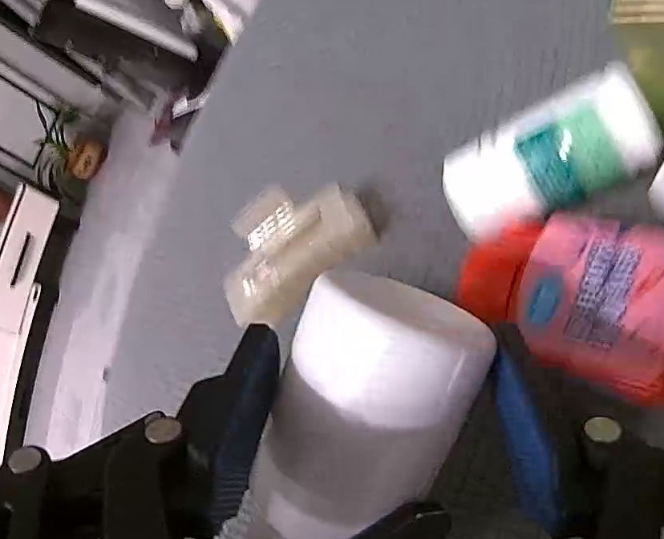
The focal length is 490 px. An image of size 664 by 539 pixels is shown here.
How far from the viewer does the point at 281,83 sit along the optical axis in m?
0.367

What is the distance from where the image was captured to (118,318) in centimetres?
143.9

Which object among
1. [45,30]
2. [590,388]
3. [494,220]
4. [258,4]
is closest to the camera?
[590,388]

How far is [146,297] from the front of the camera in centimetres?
38.8

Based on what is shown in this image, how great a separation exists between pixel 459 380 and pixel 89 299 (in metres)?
1.822

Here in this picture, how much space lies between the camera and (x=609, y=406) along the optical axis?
0.476 feet

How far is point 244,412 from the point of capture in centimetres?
9.1

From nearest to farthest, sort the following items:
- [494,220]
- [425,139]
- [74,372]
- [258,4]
[494,220]
[425,139]
[258,4]
[74,372]

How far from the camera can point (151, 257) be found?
0.405 meters

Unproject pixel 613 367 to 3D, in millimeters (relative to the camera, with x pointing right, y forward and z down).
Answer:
(78, 120, 30)

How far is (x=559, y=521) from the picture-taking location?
0.063 metres

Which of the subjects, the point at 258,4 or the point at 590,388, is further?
the point at 258,4

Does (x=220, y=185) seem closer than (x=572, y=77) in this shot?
No

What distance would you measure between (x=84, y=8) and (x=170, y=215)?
100.8 cm

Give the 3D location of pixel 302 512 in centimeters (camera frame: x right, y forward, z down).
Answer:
(-0.8, 10.5, 5.7)

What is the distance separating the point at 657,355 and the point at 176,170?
0.415 m

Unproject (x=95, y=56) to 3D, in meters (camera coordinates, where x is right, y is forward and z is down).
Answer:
(-0.642, 1.103, -0.535)

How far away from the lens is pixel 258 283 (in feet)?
0.842

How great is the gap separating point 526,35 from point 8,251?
6.857 feet

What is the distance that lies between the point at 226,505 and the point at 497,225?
143mm

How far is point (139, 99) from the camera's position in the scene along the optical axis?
1.830m

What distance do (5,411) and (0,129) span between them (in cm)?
124.9

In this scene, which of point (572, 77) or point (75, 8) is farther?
point (75, 8)
